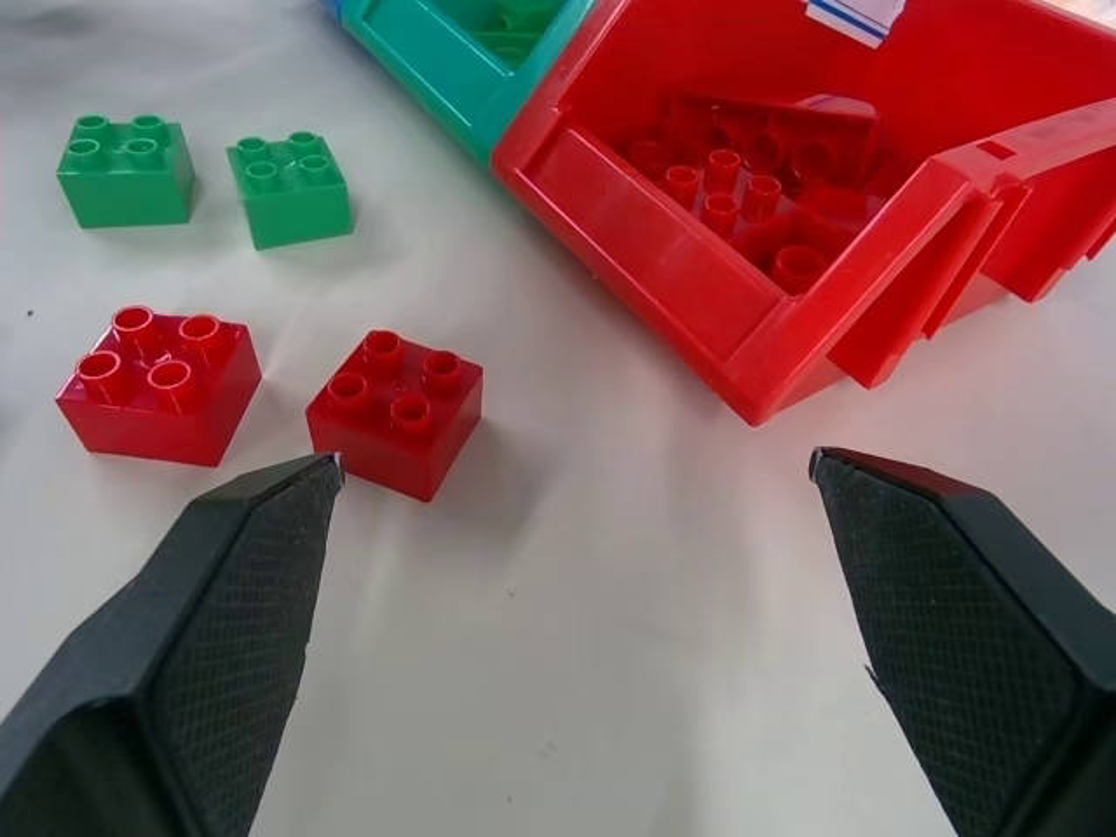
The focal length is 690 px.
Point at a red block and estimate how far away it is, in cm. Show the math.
Position in the image: (164, 384)
Edge pixels: (149, 457), (167, 315)
Span in pixels = √((167 - 149)² + (457 - 315)²) = 143 px
Physical span ≈ 3.5 cm
Depth = focal length × physical span / span in pixels = 690 × 3.5 / 143 = 16.9 cm
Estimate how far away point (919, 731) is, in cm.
7.6
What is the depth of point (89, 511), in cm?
15.6
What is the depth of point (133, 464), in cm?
16.5
